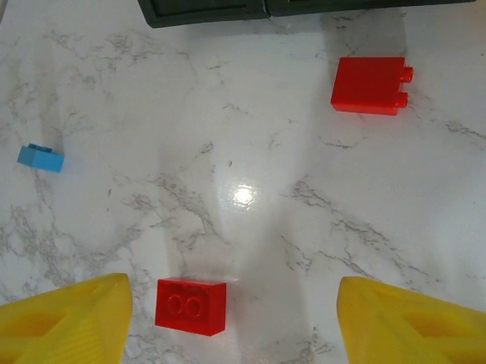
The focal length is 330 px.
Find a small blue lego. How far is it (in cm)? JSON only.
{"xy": [40, 157], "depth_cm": 34.6}
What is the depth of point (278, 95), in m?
0.248
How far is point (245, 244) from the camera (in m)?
0.238
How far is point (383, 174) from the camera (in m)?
0.201
